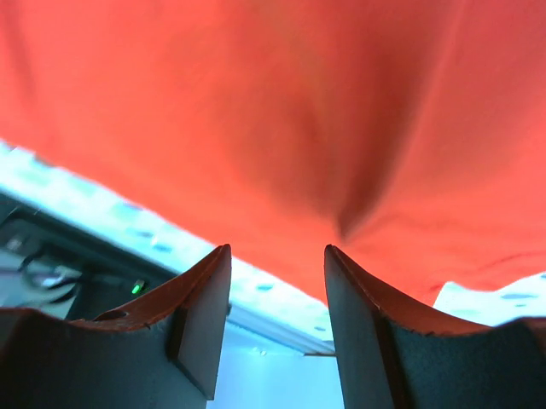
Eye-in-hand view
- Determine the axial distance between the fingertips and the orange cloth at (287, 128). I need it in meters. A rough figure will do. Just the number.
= 0.02
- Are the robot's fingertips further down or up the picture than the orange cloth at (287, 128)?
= down
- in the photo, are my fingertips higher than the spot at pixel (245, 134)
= no
